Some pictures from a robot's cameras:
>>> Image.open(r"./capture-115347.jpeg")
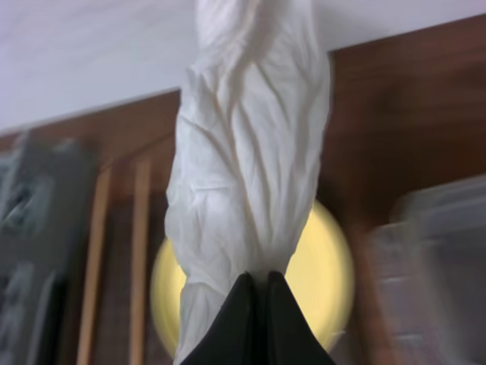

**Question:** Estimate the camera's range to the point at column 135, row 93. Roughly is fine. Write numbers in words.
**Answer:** eighteen inches

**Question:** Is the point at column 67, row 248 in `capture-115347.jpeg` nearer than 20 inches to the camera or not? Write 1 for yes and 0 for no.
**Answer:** 1

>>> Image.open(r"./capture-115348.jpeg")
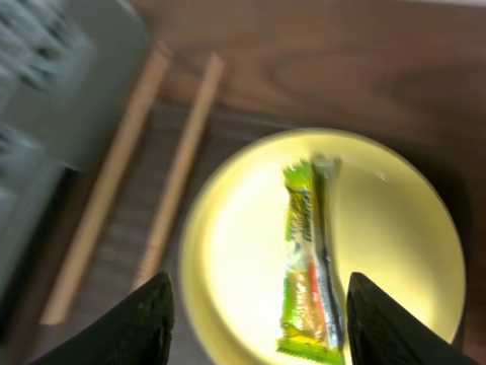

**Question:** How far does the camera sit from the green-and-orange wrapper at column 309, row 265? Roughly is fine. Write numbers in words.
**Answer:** nine inches

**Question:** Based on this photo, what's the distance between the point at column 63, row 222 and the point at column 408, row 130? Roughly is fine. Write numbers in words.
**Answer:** twelve inches

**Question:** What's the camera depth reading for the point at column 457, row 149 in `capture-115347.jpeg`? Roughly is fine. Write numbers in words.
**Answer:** twelve inches

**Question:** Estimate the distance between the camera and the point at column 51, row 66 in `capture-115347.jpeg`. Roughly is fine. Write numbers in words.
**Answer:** seventeen inches

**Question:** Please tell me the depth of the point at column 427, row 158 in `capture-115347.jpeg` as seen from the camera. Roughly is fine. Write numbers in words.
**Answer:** twelve inches

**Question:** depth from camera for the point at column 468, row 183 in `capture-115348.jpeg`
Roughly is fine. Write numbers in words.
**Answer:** nine inches

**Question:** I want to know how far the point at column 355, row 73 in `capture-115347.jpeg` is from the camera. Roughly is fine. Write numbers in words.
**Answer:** fifteen inches

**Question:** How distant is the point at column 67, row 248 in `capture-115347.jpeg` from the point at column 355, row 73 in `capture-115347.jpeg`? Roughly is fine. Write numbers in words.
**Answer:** fifteen inches

